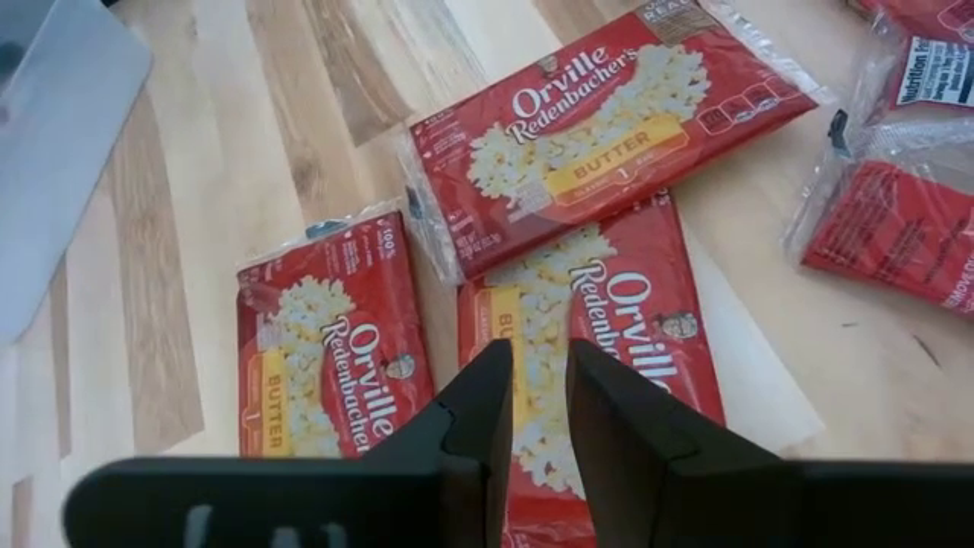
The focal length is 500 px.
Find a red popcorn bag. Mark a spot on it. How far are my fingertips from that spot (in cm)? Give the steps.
Where the fingertips would meet: pixel (540, 360), depth ≈ 10.9 cm
Red popcorn bag: pixel (594, 128), depth ≈ 22.5 cm
Ahead = object depth - fingertip depth = 22.5 - 10.9 = 11.6 cm
Right of the fingertips ≈ 3.6 cm
Down from the fingertips ≈ -8.6 cm
Straight-line distance = √(ahead² + right² + down²) = √(11.6² + 3.6² + (-8.6)²) = 14.9 cm
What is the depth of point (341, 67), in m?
0.318
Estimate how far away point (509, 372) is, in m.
0.088
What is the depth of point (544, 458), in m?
0.191
